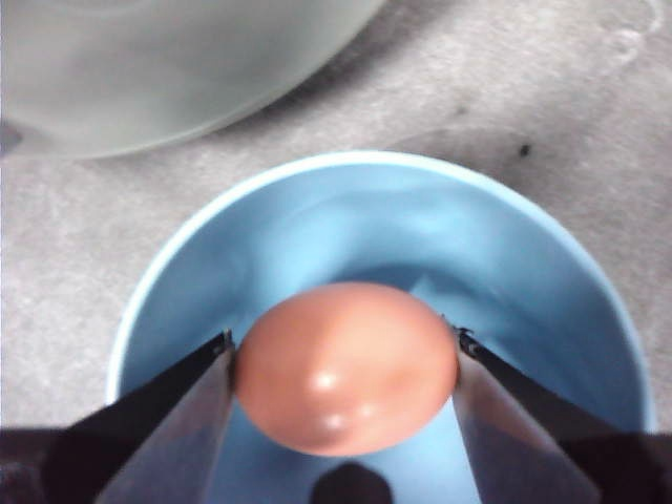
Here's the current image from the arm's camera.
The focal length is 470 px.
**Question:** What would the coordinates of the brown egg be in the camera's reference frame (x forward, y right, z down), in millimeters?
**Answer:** (103, 1, 25)

